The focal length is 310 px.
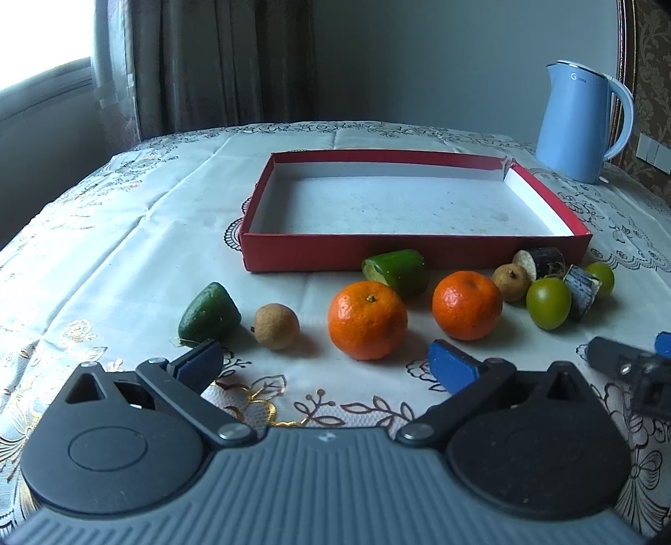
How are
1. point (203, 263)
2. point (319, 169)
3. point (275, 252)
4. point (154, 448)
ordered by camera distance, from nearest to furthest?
point (154, 448) → point (275, 252) → point (203, 263) → point (319, 169)

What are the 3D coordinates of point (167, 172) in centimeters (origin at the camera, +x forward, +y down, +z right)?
(41.8, -14.4, -24.6)

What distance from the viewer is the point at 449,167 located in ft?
1.187

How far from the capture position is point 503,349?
164 mm

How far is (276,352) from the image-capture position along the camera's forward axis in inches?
6.58

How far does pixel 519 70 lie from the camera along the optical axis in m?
0.824

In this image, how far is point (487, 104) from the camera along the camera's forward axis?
37.93 inches

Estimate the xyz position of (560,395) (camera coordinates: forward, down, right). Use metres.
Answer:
(0.072, 0.041, 0.074)

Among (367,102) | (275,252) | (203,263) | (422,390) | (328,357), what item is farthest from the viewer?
(367,102)

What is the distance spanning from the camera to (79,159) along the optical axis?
24.31 inches

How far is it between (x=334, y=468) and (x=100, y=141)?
37.64 inches

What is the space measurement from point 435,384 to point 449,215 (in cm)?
19.7

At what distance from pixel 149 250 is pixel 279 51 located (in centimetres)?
111.8

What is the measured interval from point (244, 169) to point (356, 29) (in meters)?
1.039

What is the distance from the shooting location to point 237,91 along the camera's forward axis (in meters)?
0.866

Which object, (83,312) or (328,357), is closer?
(328,357)

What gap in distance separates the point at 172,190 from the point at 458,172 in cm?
36.9

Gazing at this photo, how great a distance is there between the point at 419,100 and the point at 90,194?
1.146 metres

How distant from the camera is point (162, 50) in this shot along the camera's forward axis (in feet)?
1.916

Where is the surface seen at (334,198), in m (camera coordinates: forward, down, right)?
(0.317, -0.070, 0.006)

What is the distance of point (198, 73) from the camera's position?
0.705 meters

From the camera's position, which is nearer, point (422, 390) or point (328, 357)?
point (422, 390)
